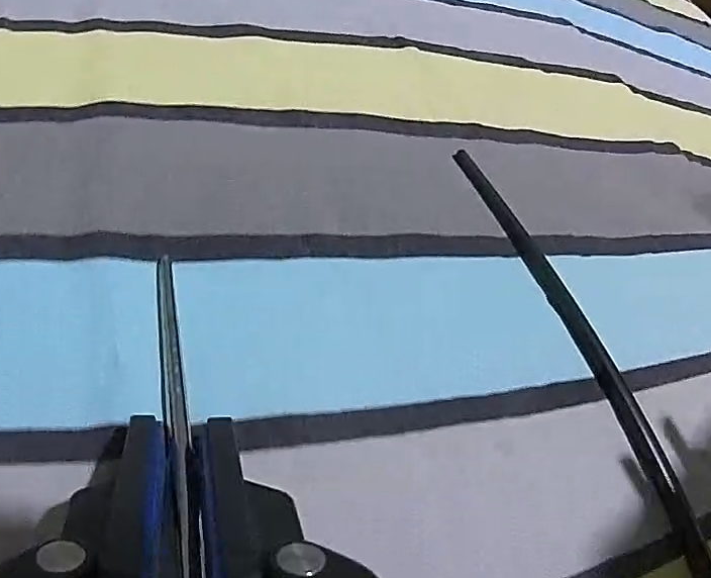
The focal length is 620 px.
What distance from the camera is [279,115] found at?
0.637ft

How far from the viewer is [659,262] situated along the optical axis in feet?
0.72

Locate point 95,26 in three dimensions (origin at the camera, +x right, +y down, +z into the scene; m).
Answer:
(-0.089, -0.095, 0.195)

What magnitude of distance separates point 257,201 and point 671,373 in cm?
14.6

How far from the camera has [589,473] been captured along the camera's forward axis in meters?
0.15

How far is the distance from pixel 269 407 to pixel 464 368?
0.178 ft

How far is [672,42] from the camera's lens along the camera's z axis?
1.331 ft

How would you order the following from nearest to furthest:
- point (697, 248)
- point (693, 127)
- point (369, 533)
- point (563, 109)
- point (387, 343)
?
1. point (369, 533)
2. point (387, 343)
3. point (697, 248)
4. point (563, 109)
5. point (693, 127)

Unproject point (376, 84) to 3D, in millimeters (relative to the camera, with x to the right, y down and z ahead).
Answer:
(10, -75, 223)

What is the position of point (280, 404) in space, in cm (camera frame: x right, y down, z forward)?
(-1.6, 2.6, 13.7)

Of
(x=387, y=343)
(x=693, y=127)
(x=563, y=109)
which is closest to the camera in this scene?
(x=387, y=343)

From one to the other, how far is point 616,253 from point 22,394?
0.20 metres

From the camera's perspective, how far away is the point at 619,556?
5.69 inches

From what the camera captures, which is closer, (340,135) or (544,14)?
(340,135)

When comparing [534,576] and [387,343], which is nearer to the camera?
[534,576]

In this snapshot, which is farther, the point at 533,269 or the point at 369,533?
the point at 533,269

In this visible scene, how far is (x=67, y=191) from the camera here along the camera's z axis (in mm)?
149

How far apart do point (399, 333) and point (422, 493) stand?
0.137ft

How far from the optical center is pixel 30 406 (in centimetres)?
11.5

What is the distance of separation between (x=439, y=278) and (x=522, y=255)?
36 mm

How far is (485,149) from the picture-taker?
0.723 ft

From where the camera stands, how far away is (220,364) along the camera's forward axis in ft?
0.45

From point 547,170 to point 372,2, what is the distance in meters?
0.11
